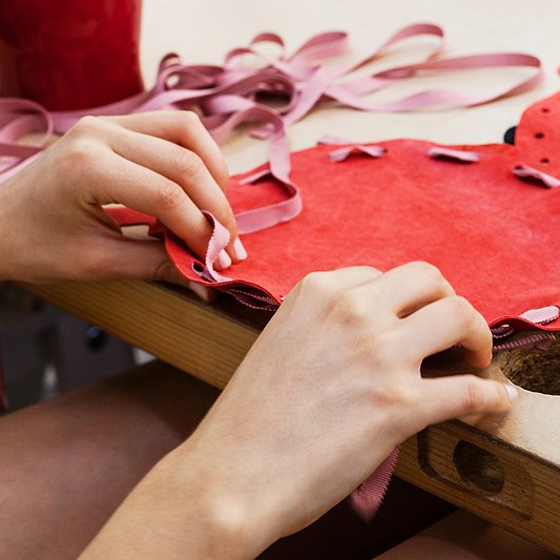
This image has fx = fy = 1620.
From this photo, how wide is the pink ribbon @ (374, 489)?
It's about 1.0 centimeters across.
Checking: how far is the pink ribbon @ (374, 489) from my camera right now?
I'd estimate 60.2 centimeters.
